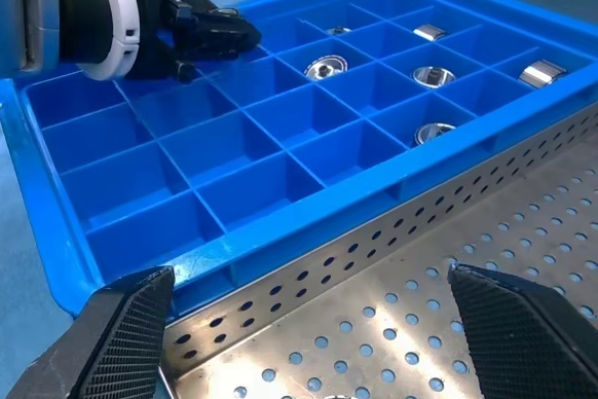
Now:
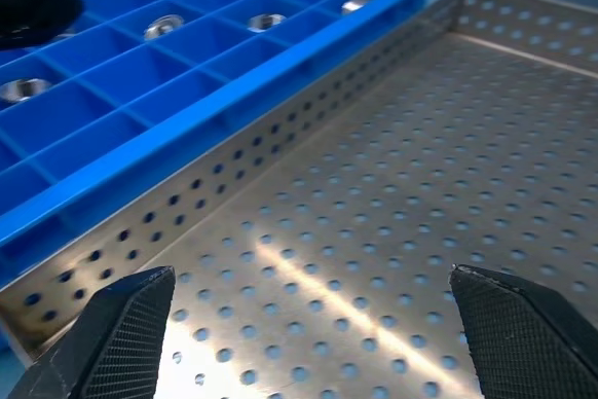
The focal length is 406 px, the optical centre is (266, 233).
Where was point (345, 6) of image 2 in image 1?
[528, 72]
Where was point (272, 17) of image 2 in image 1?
[442, 72]
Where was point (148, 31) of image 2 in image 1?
[311, 68]
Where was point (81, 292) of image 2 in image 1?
[221, 337]
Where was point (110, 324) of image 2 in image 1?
on the gripper
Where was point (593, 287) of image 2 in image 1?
out of view
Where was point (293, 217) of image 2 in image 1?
[443, 300]
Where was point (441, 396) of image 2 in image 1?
out of view
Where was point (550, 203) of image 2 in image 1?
out of view
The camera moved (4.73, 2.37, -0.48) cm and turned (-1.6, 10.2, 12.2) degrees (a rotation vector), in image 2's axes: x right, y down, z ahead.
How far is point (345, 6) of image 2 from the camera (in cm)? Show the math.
Match in image 1: (528, 72)
Lens distortion: small
Without the rotation = (528, 72) rotated by (1.6, -10.2, -12.2) degrees = (402, 32)
Shift in x = 402 - 345 = 57 px
Pixels from centre = 402 - 266 = 136 px
Depth = (focal length * move right - pixels from centre * move ahead) / shift = (406 * 4.73 - 136 * (-0.48)) / 57 = (1920.38 - (-65.28)) / 57 = 1985.66 / 57 = 34.8 cm
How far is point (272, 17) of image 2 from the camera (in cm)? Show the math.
Match in image 1: (442, 72)
Lens distortion: small
Without the rotation = (442, 72) rotated by (1.6, -10.2, -12.2) degrees = (327, 42)
Shift in x = 327 - 272 = 55 px
Pixels from centre = 327 - 266 = 61 px
Depth = (focal length * move right - pixels from centre * move ahead) / shift = (406 * 4.73 - 61 * (-0.48)) / 55 = (1920.38 - (-29.28)) / 55 = 1949.66 / 55 = 35.4 cm
